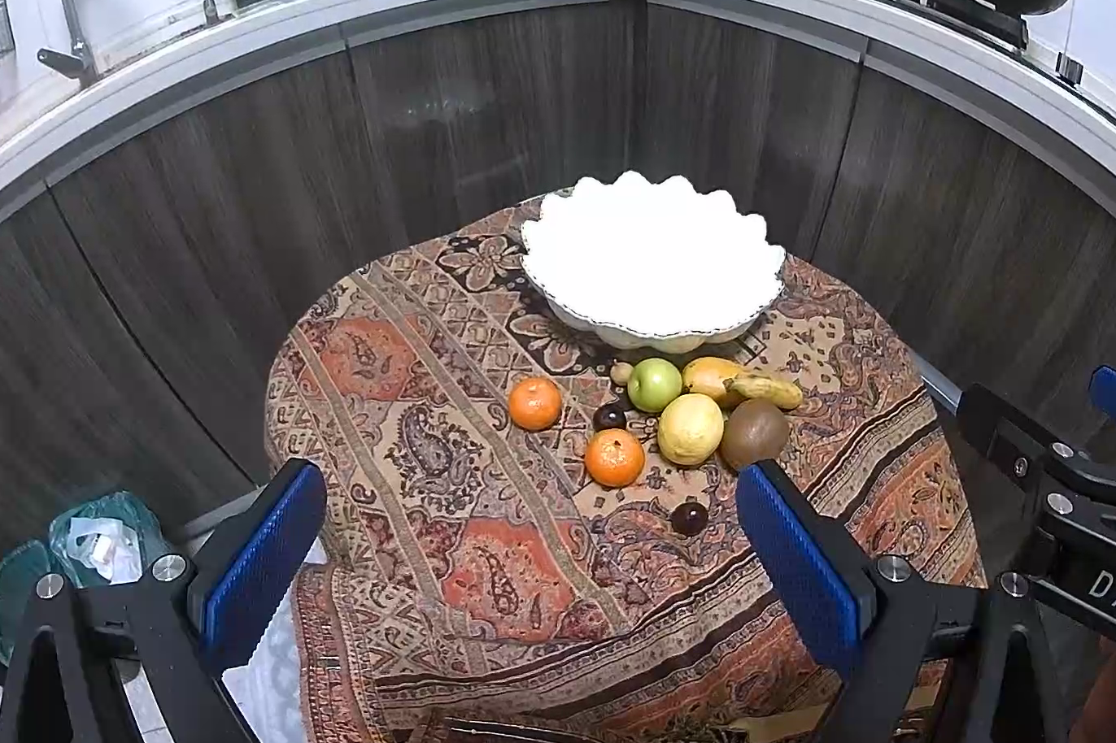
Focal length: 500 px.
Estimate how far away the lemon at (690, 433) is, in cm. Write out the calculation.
Physical size ≈ 5.8 cm
Edges: (690, 393), (690, 466)
Apparent size = 466 − 393 = 73 px
Depth = focal length × physical size / apparent size = 500 × 5.8 / 73 = 39.7 cm
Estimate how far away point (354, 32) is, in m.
0.49
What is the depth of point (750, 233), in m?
0.54
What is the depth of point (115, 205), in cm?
42.0
